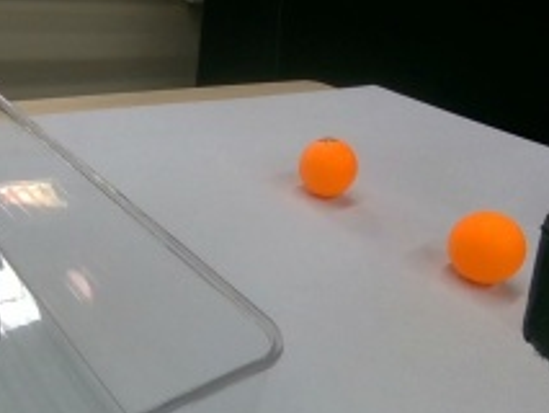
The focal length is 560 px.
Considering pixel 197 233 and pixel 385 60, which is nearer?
pixel 197 233

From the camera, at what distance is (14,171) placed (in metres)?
0.226

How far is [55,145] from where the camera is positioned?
195 millimetres

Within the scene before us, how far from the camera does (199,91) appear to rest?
2.122ft

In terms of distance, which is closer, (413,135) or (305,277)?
(305,277)

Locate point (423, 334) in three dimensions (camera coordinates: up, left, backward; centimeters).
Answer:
(-6.1, -7.0, -27.8)

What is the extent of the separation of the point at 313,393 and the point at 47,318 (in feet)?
0.369

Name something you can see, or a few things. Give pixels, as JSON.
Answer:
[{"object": "clear plastic tray", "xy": [173, 267]}]

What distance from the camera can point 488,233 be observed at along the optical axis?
31.4cm

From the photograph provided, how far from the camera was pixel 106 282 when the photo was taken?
18.0 centimetres

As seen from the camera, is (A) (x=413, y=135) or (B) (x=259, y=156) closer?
(B) (x=259, y=156)

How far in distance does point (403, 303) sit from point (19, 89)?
4.977 feet

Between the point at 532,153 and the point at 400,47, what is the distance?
0.668 metres

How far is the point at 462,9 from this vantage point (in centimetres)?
108.5

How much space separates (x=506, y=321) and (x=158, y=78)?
1.711 meters

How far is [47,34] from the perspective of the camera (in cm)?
152.1

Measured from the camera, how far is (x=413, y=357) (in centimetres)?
26.0

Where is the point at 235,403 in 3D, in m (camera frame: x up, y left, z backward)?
(-0.040, 0.008, -0.115)
